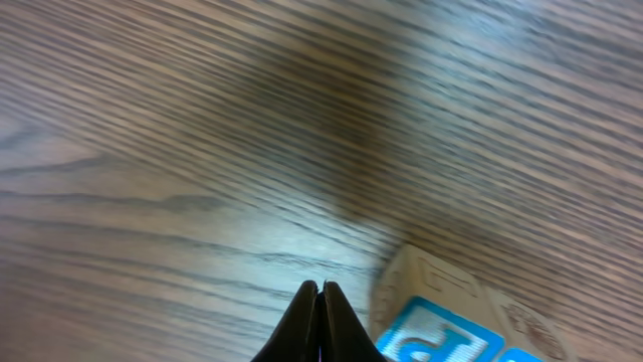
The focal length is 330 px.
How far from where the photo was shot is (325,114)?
11.0cm

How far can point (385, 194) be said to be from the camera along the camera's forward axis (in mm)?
115

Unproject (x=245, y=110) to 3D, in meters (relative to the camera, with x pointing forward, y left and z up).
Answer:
(0.114, 0.025, 0.024)

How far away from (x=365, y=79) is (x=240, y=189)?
6.0cm

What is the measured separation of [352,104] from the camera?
0.107 metres

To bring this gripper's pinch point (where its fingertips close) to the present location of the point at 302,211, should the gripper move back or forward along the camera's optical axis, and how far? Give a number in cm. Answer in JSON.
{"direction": "forward", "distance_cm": 2.7}

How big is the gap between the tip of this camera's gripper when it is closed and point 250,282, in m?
0.049

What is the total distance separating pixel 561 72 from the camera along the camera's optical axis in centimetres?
9.5

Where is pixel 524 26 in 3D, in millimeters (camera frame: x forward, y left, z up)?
(93, -60, 44)

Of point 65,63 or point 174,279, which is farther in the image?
point 174,279

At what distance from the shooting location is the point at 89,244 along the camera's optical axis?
14.3 centimetres

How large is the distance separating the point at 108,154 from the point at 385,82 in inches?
4.31

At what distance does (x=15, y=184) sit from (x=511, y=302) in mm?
206

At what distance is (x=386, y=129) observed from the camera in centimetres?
10.8

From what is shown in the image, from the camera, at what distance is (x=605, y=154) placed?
0.099 metres

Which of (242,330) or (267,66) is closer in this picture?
(267,66)

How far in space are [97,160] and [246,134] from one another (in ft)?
0.213

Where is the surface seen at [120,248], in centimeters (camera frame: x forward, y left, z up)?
(14.1, 8.6, -3.0)

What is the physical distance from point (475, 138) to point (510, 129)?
11 mm

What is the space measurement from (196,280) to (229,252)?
0.072 feet

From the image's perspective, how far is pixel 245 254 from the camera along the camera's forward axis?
0.430 ft

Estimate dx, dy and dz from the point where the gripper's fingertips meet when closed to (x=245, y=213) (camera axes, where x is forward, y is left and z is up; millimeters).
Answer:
(31, 28, 22)

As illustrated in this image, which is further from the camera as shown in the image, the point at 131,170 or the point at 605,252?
the point at 131,170

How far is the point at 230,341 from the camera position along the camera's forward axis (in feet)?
0.479

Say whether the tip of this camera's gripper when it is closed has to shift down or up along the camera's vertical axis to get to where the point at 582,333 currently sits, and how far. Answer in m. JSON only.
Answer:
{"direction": "down", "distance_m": 0.021}
